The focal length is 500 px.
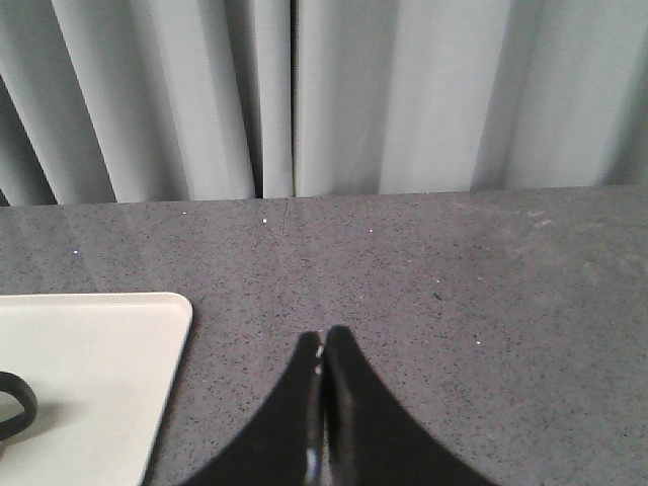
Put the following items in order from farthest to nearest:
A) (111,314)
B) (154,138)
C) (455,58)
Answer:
1. (154,138)
2. (455,58)
3. (111,314)

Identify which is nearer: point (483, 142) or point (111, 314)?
point (111, 314)

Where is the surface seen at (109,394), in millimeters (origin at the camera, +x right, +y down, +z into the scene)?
(-180, 139, 429)

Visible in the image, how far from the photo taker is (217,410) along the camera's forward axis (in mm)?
414

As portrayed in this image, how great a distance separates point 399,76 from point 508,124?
0.149 metres

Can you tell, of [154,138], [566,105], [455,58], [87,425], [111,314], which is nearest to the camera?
[87,425]

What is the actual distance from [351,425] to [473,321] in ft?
1.417

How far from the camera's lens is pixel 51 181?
0.671 meters

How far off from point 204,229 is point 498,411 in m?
0.385

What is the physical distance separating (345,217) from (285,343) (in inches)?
8.18

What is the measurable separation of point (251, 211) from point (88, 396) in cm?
29.1

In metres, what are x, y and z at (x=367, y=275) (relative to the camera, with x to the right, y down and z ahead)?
(0.050, 0.048, 0.535)

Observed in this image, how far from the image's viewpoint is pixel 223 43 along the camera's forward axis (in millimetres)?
549

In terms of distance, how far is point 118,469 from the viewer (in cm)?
37.6

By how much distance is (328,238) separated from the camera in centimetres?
58.8

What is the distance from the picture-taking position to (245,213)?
0.637m

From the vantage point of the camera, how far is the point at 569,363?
0.435m

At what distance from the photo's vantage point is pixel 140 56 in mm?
590

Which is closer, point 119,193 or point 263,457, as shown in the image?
point 263,457

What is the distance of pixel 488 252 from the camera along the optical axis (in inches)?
21.89

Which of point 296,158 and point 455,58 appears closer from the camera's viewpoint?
point 455,58

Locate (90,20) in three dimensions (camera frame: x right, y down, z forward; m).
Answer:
(-0.245, -0.224, 0.535)

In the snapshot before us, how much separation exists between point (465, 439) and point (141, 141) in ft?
1.650
